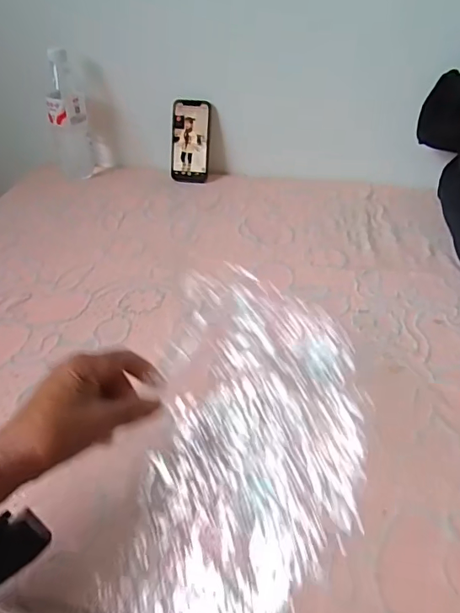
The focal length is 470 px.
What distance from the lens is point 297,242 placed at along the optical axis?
0.739 meters

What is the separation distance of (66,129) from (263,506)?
766 mm

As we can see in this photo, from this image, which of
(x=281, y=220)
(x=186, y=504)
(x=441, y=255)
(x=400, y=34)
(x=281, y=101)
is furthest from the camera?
(x=281, y=101)

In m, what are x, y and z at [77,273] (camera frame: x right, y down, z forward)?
(-0.213, -0.047, 0.659)

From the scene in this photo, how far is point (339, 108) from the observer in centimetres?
103.5

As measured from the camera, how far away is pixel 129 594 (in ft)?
1.102

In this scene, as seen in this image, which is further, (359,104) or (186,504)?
(359,104)

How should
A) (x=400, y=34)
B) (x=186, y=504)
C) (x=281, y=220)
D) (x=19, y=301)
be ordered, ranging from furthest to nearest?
1. (x=400, y=34)
2. (x=281, y=220)
3. (x=19, y=301)
4. (x=186, y=504)

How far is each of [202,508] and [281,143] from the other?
0.915m

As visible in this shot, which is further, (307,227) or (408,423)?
(307,227)

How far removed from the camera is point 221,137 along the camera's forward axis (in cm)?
90.3

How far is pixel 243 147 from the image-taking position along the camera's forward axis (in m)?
1.096

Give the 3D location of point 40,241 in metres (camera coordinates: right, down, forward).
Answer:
(-0.293, -0.101, 0.725)

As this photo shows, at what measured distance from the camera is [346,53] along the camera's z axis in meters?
0.991

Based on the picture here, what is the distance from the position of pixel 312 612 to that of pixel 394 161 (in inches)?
36.50

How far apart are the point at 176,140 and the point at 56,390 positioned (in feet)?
2.244

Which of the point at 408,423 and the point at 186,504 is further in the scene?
the point at 408,423

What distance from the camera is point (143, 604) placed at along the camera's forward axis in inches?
13.12

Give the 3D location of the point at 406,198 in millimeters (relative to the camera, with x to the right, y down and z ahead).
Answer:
(325, -200, 868)

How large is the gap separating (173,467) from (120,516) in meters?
0.062

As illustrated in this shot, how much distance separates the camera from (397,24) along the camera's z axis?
3.056 feet

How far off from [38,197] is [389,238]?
0.611 metres

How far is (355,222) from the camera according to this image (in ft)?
2.584
